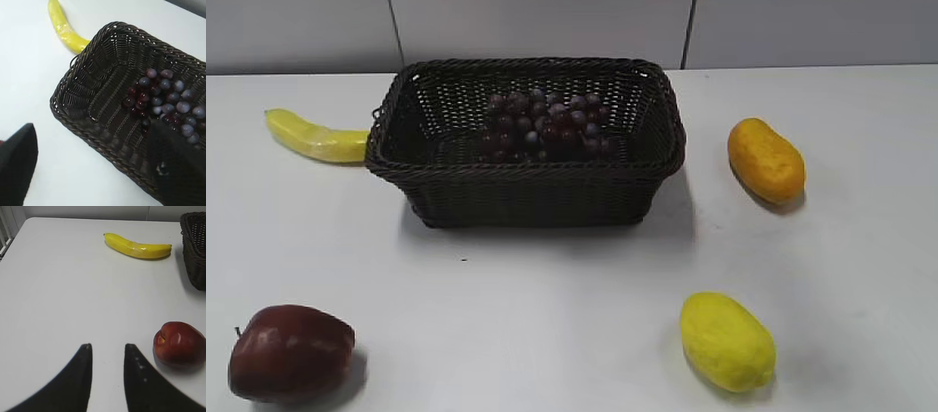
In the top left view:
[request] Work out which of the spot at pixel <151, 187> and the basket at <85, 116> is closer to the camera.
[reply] That would be the spot at pixel <151, 187>.
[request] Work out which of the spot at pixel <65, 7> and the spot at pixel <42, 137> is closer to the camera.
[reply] That would be the spot at pixel <42, 137>.
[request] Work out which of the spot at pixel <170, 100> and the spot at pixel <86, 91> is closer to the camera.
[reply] That would be the spot at pixel <170, 100>.
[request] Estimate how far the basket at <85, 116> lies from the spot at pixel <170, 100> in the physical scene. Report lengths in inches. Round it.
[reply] ~6 inches
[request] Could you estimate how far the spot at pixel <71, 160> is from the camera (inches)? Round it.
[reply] The spot at pixel <71, 160> sits about 16 inches away.
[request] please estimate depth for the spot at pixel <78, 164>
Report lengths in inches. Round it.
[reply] Its depth is about 15 inches.
